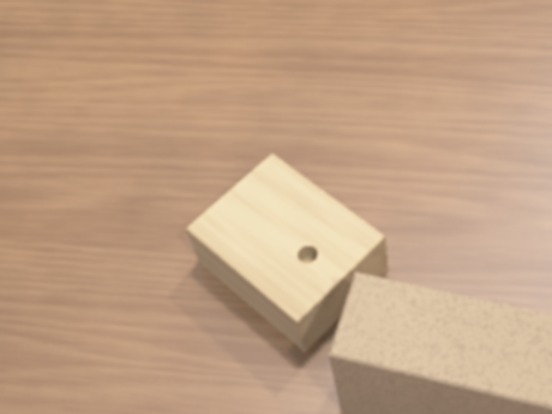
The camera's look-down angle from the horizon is 55 deg.
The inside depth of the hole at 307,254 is 0.3 in.
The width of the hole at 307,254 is 0.3 in.
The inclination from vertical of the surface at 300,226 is 90 deg.
